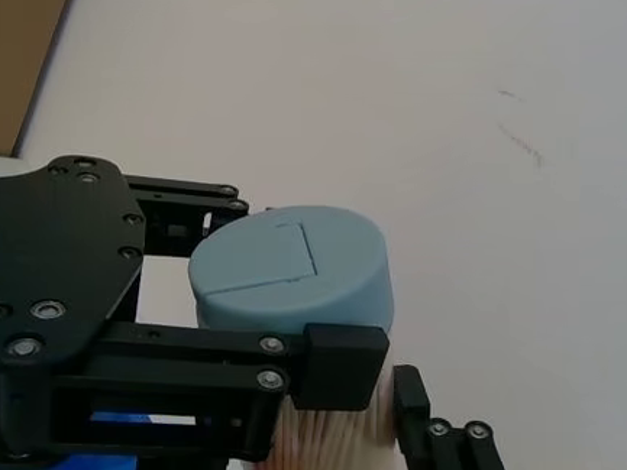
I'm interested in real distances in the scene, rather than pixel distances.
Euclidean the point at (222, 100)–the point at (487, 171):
26.3 cm
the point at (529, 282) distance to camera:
36.0 cm
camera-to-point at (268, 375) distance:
10.1 cm
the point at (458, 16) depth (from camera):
38.7 cm
